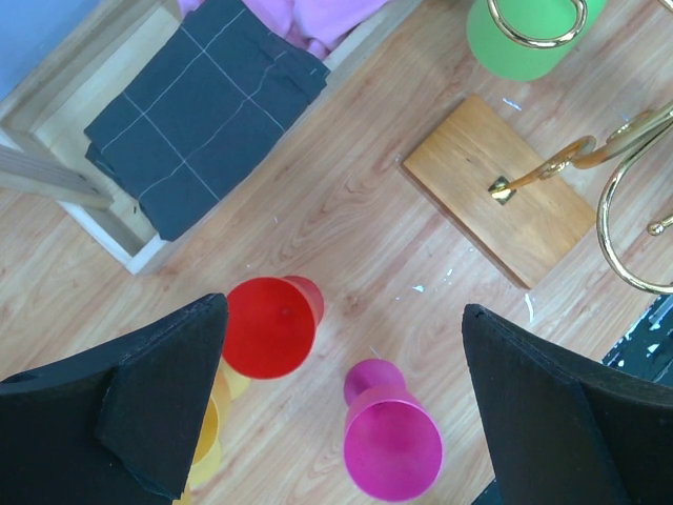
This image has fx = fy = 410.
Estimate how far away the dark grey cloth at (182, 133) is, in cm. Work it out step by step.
True size ≈ 23.3 cm
Edge pixels: (129, 193), (273, 33)
Size in the image = √((273 - 129)² + (193 - 33)²) = 215 px
Distance from the camera = focal length · true size / size in the image = 410 · 23.3 / 215 = 44.4 cm
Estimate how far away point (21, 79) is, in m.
0.46
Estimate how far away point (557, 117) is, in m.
0.50
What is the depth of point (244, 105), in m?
0.43
